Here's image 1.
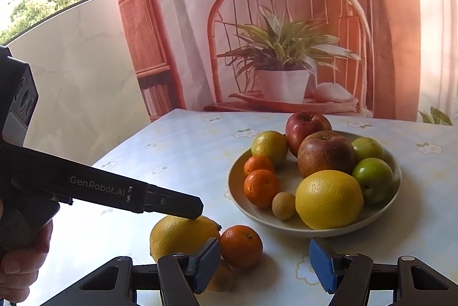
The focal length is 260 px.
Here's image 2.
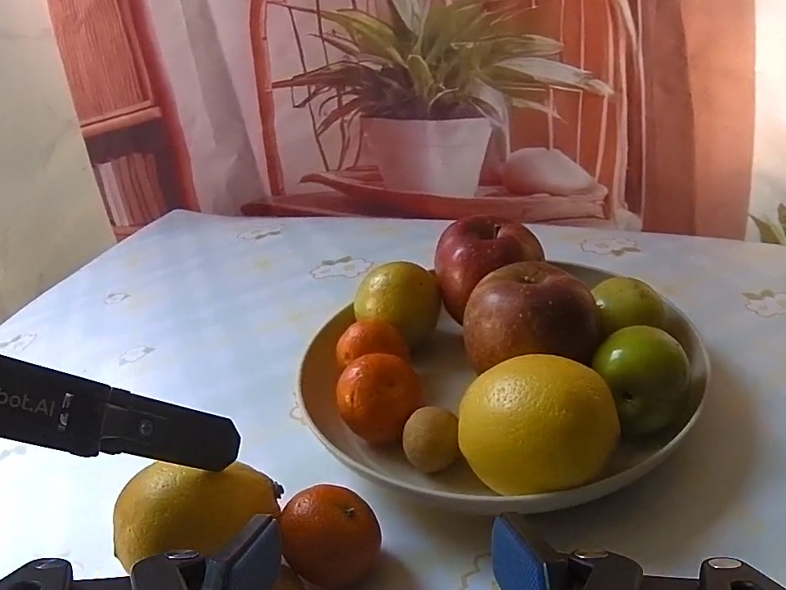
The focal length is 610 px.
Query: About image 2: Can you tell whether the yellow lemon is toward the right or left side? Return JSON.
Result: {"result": "right"}
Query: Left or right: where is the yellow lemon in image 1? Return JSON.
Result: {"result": "right"}
